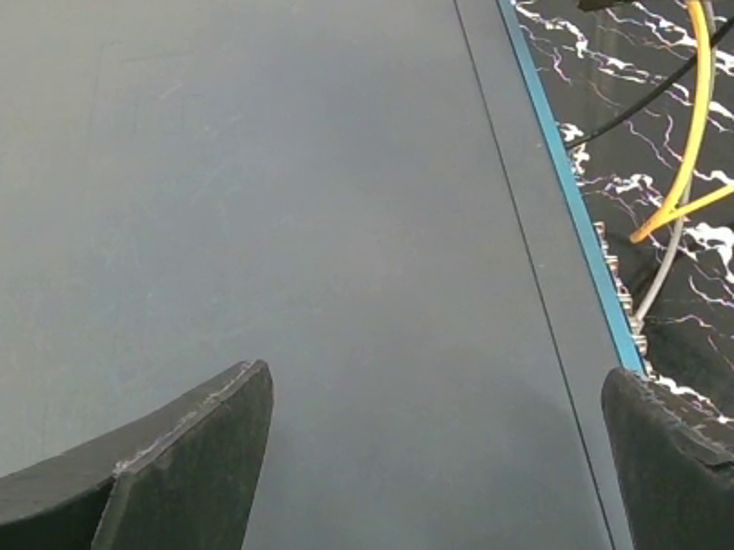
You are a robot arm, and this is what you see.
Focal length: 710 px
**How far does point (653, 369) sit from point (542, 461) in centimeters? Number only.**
36.4

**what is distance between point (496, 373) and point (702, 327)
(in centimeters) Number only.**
38.0

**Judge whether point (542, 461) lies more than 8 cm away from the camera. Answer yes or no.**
Yes.

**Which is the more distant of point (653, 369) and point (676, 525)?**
point (653, 369)

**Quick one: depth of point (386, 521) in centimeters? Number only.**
17.8

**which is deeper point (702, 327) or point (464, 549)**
point (702, 327)

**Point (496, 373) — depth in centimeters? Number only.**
19.0

